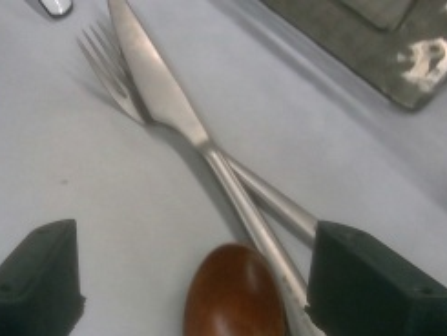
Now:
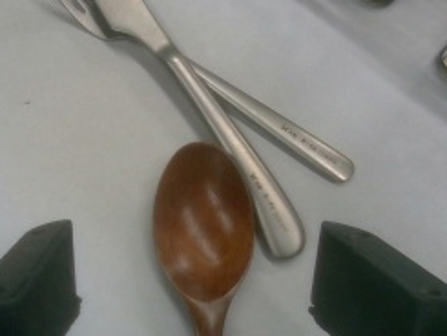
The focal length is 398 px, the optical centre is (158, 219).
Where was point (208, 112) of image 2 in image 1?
[242, 209]
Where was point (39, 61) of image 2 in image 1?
[79, 141]
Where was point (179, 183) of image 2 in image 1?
[212, 283]
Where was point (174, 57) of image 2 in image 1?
[212, 152]
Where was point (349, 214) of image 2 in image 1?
hidden
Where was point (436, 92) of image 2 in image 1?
out of view
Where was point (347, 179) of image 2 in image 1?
hidden
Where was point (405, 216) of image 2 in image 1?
hidden
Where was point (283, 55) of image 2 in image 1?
[316, 154]
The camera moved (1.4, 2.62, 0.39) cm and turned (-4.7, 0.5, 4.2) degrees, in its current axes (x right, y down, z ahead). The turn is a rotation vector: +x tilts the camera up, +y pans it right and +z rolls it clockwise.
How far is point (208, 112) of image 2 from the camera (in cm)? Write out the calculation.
Match in image 1: (242, 209)
Lens distortion: small
With the camera's turn undone = (242, 209) rotated by (4.7, -0.5, -4.2) degrees = (237, 170)
Shift in y = 170 − 112 = 58 px
Pixels from centre = 170 − 219 = -49 px
Depth = (focal length × move down − pixels from centre × move ahead) / shift = (398 × 2.62 − (-49) × 0.39) / 58 = (1042.76 − (-19.11)) / 58 = 1061.87 / 58 = 18.3 cm
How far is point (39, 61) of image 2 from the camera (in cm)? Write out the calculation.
Match in image 1: (79, 141)
Lens distortion: small
With the camera's turn undone = (79, 141) rotated by (4.7, -0.5, -4.2) degrees = (67, 113)
Shift in y = 113 − 61 = 52 px
Pixels from centre = 113 − 219 = -106 px
Depth = (focal length × move down − pixels from centre × move ahead) / shift = (398 × 2.62 − (-106) × 0.39) / 52 = (1042.76 − (-41.34)) / 52 = 1084.1 / 52 = 20.8 cm
